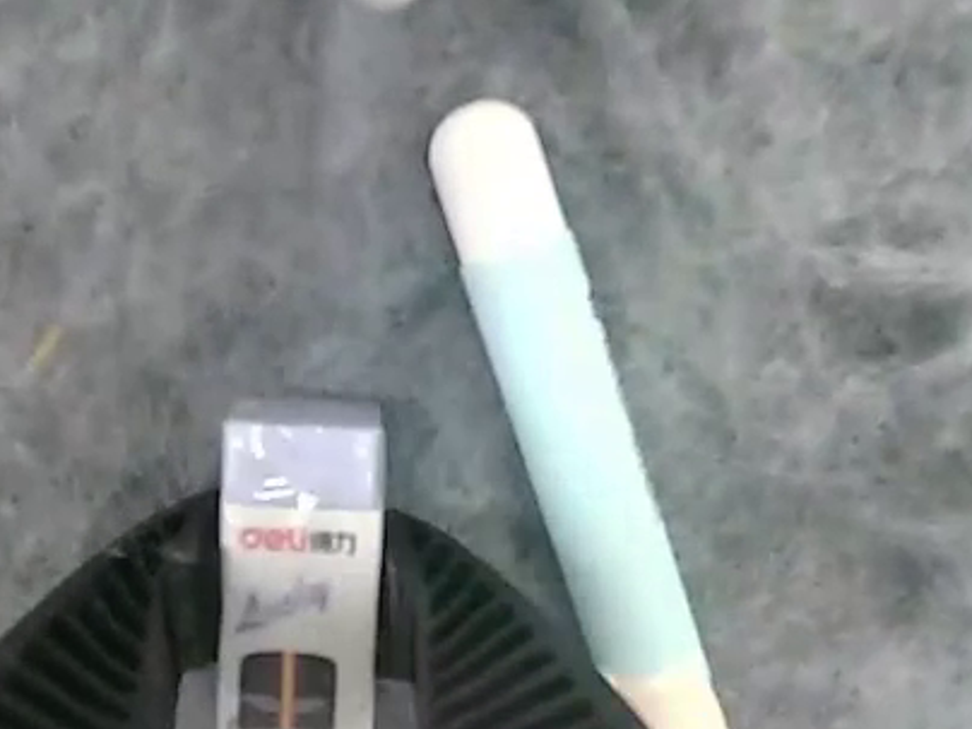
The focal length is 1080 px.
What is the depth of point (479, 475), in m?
0.12
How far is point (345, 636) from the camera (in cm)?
11.3
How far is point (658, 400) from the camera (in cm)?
11.9
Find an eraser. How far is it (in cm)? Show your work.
Pixel: (304, 645)
Endpoints: (218, 670), (374, 674)
Apparent size = √((374 − 218)² + (674 − 670)²) = 156 px
Physical size ≈ 1.6 cm
Depth = focal length × physical size ÷ apparent size = 1080 × 1.6 ÷ 156 = 11.1 cm
